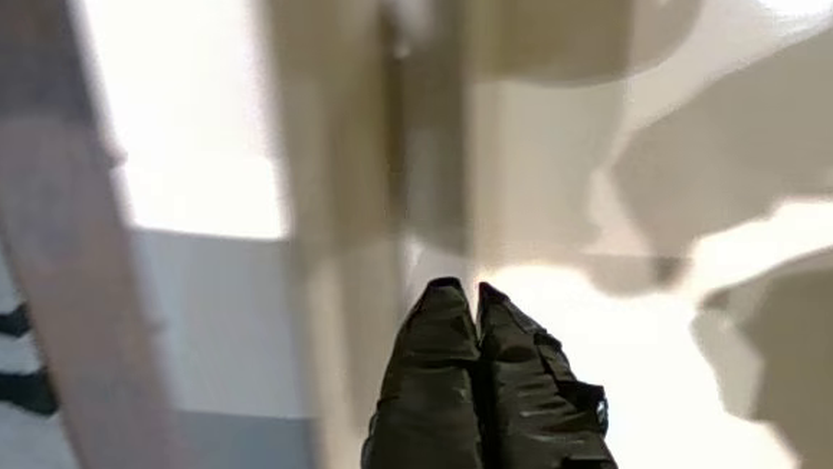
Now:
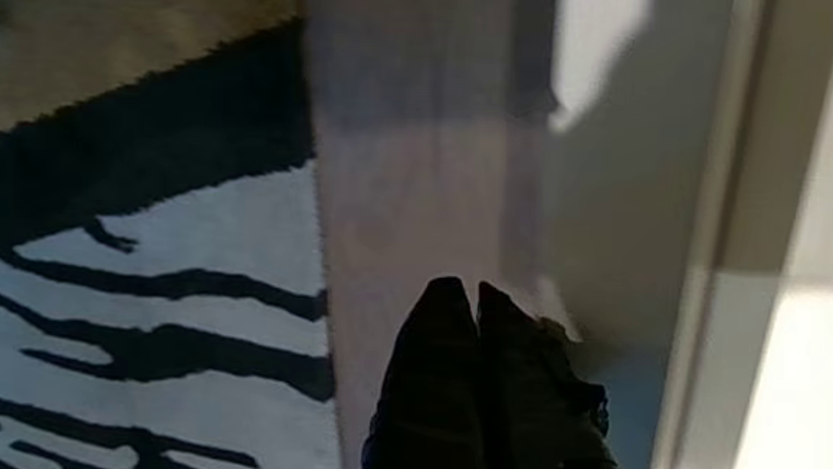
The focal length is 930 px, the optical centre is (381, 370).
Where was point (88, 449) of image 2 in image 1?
out of view
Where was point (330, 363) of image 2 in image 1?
[44, 377]
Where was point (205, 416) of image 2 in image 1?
out of view
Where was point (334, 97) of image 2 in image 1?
out of view
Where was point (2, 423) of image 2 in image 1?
out of view
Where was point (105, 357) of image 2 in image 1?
out of view
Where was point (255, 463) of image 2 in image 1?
out of view
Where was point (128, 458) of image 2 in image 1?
out of view
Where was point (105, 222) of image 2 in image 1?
out of view
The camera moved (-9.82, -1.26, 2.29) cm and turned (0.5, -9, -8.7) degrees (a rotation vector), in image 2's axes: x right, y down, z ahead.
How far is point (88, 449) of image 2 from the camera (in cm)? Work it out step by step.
In image 1: out of view, so can't triangulate
Depth ≈ 85.9 cm
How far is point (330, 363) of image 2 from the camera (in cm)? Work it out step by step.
In image 1: (44, 377)
Lens distortion: small
With the camera's turn undone = (44, 377) rotated by (-0.5, 9, 8.7) degrees = (203, 347)
Disparity in x = 203 - 330 = -127 px
Pixels from centre = 203 - 381 = -178 px
Depth = (focal length × move right - pixels from centre × move ahead) / disparity = (930 × (-9.82) - (-178) × 2.29) / (-127) = (-9132.6 - (-407.62)) / (-127) = -8724.98 / (-127) = 68.7 cm
